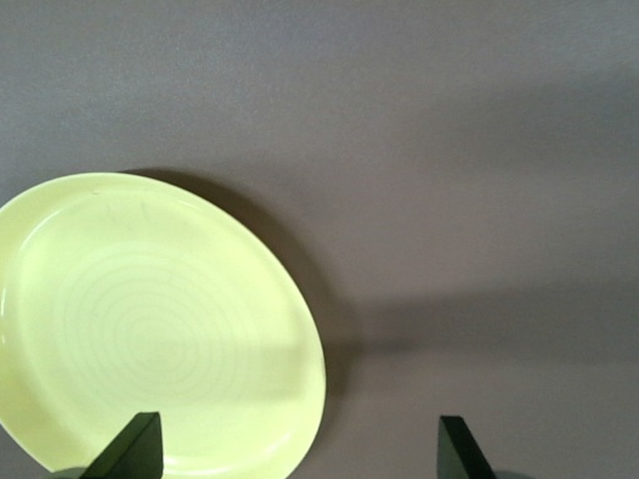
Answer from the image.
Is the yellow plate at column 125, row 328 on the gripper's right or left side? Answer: Left.
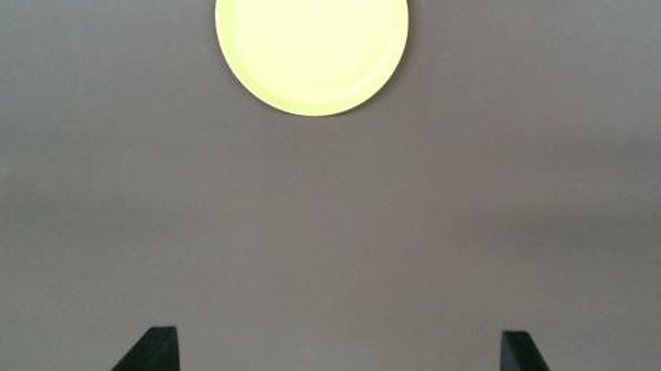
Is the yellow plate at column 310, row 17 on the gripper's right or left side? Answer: Left.
